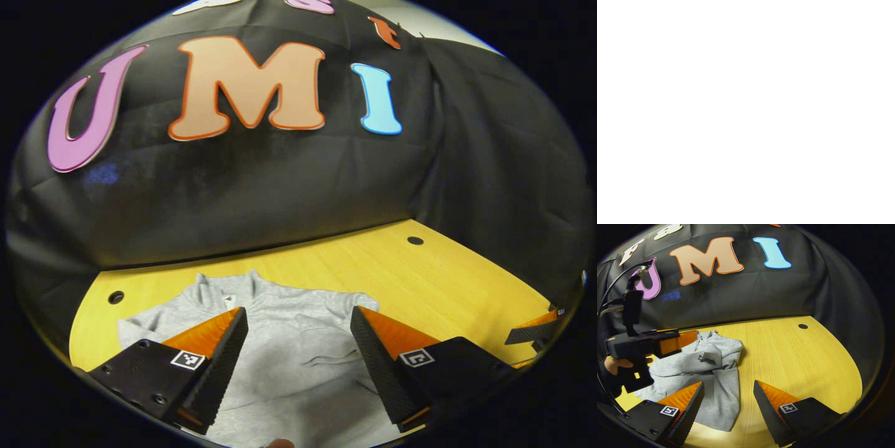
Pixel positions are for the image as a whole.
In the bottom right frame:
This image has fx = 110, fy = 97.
Question: Could you estimate how far the table @ x=811, y=356 is from the camera?
Answer: 0.330 meters

Question: Can you see whether the spot at x=723, y=392 or the sweatshirt @ x=710, y=366 is farther from the camera?
Answer: the sweatshirt @ x=710, y=366

Question: depth check: the spot at x=771, y=375 vs the spot at x=793, y=301, which is farther
Answer: the spot at x=793, y=301

